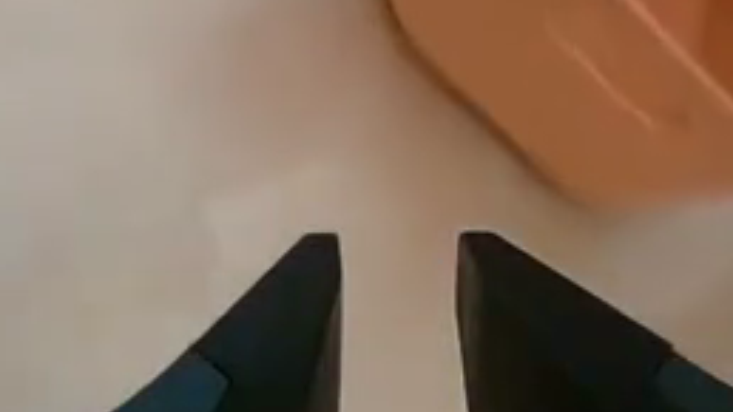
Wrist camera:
**Question:** depth from camera for the point at x=615, y=129
Use a full sentence.
**Answer:** The range from the camera to the point at x=615, y=129 is 25.2 centimeters.

**Question:** Say the depth of the point at x=132, y=52. Use a full sentence.
**Answer:** The camera depth at the point at x=132, y=52 is 22.5 centimeters.

**Question:** how about the point at x=9, y=331, is it farther than 30 centimeters from the camera
Answer yes or no.
**Answer:** No.

**Question:** Work out how far the point at x=475, y=143 is from the camera's viewpoint. Use a full sentence.
**Answer:** The distance between the lens and the point at x=475, y=143 is 28.3 centimeters.

**Question:** Is the point at x=149, y=109 located more distant from the camera compared to the point at x=541, y=402? Answer yes or no.
**Answer:** Yes.

**Question:** If I'm looking through this camera, how far away is the point at x=106, y=100? Use a full sentence.
**Answer:** The estimated depth of the point at x=106, y=100 from the camera is 21.7 centimeters.

